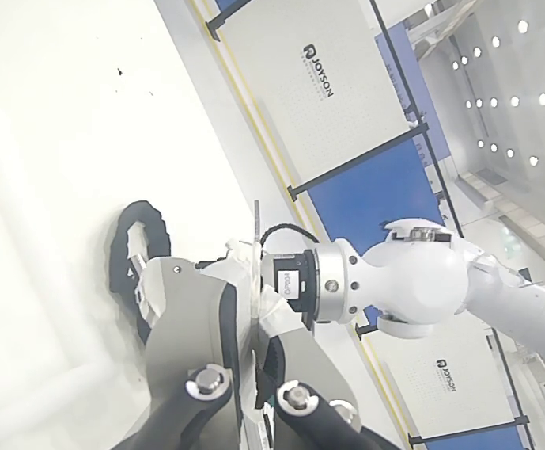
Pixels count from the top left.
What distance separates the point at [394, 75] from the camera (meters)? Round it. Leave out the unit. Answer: 2.91
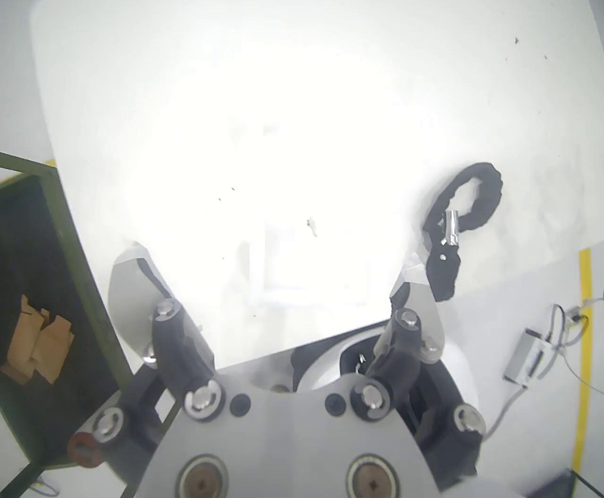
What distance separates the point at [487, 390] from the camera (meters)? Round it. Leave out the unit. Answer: 1.08
